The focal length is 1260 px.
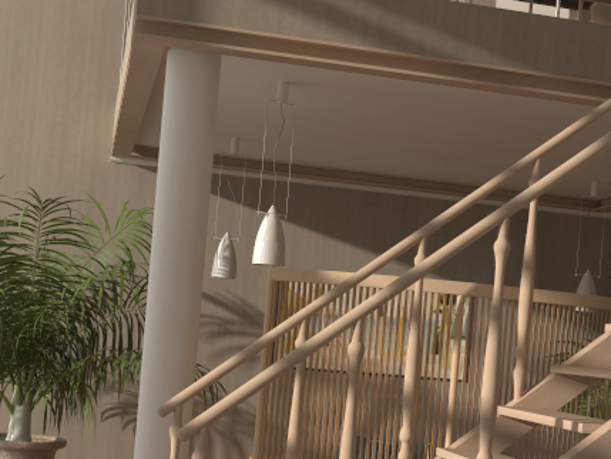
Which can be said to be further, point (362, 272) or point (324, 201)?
point (324, 201)

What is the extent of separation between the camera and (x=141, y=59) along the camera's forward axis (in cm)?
504

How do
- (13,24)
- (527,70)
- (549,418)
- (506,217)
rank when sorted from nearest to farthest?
1. (506,217)
2. (549,418)
3. (527,70)
4. (13,24)

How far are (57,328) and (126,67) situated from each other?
1.67m

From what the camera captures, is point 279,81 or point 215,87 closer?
point 215,87

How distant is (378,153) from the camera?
24.2ft

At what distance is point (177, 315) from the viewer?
473 cm

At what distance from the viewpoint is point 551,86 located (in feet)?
16.3

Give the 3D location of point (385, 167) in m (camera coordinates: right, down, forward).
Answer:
(0.50, -0.38, 7.93)

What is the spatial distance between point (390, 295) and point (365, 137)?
3274 millimetres

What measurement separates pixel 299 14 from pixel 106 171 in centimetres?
354

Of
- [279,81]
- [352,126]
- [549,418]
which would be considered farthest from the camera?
[352,126]

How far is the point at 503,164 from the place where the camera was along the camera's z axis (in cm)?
735

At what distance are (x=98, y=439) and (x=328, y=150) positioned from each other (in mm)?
2316

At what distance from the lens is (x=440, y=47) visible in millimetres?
4846

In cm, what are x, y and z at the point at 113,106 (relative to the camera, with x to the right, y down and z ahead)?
(-118, -76, 809)

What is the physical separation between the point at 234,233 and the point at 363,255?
0.86m

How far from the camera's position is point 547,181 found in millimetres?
3770

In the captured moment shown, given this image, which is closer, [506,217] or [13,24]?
[506,217]

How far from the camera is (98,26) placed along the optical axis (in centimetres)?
811

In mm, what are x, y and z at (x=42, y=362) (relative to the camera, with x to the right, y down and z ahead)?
(-1362, 696, 6671)

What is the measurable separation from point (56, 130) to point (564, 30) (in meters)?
3.99

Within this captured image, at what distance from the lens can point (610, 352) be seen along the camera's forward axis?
15.5 ft
